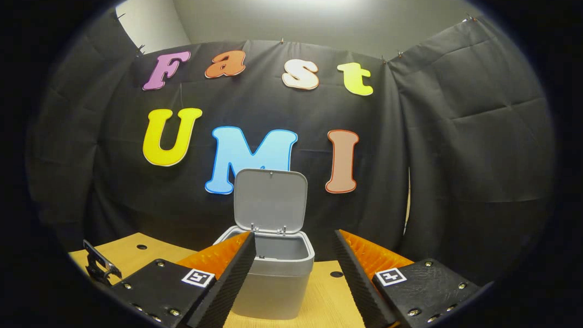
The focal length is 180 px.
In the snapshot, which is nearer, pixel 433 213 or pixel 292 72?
pixel 433 213

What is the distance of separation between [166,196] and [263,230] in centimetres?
47.8

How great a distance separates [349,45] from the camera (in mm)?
826

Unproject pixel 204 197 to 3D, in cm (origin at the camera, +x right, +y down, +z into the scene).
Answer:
(-34.3, 15.1, 61.0)

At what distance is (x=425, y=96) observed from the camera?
0.574 meters

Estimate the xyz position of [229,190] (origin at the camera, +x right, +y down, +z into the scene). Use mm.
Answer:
(-229, 113, 604)

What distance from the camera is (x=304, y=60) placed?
0.754 m

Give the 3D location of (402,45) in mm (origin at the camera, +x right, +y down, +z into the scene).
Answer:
(776, -941, 745)

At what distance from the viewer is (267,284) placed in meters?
0.254

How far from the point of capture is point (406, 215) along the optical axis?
0.665 metres

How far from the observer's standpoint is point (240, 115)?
2.174ft

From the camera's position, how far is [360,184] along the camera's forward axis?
2.361 feet

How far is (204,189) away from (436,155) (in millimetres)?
963

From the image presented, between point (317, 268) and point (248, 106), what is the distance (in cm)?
83.2

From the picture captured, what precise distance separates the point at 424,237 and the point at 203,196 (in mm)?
955

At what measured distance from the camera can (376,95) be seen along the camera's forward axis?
766 mm

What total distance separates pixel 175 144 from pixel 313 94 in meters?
0.652

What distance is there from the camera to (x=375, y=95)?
766 millimetres

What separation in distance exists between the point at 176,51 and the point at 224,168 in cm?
94.1
